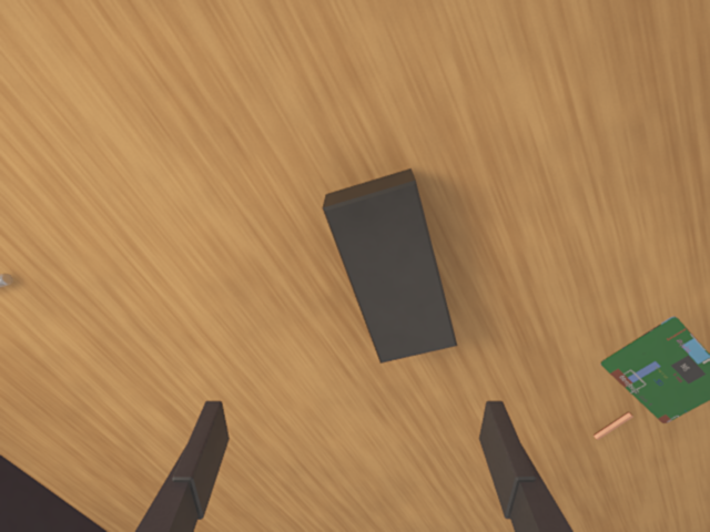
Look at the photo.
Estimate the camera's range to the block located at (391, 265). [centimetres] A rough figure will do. 22
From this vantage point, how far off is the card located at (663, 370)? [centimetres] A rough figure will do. 28
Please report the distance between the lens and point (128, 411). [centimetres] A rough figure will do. 31
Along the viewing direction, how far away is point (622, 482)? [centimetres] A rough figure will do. 34
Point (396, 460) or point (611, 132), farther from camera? point (396, 460)
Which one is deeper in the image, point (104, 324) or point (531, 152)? point (104, 324)
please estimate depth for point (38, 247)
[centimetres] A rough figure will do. 24
